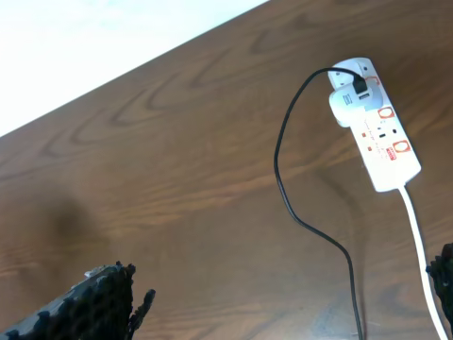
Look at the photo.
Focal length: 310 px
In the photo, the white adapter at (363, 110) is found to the right of the gripper.
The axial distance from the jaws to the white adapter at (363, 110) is 333 mm.
